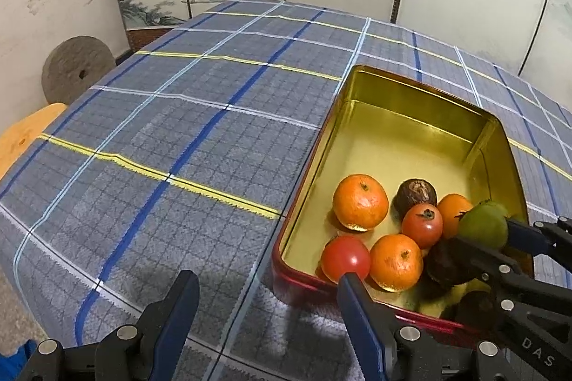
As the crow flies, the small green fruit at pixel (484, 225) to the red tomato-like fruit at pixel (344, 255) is 4 in.
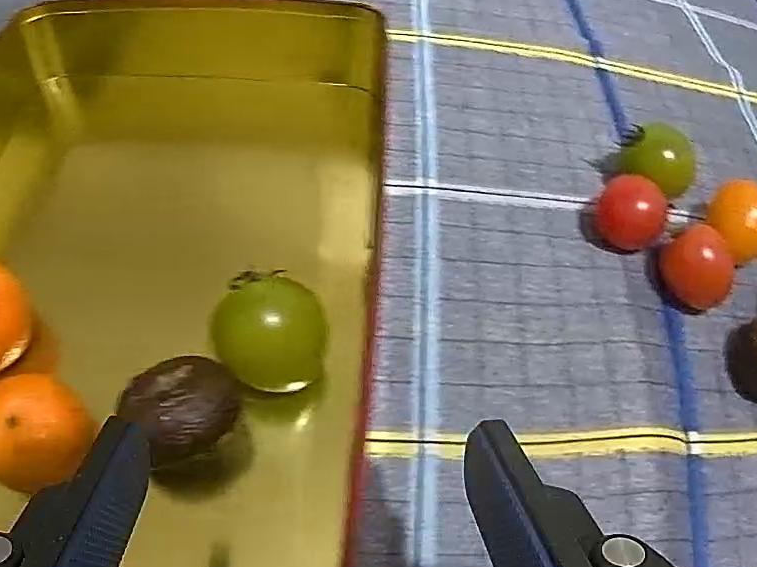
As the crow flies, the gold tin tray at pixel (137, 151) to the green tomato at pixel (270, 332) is 5 in.
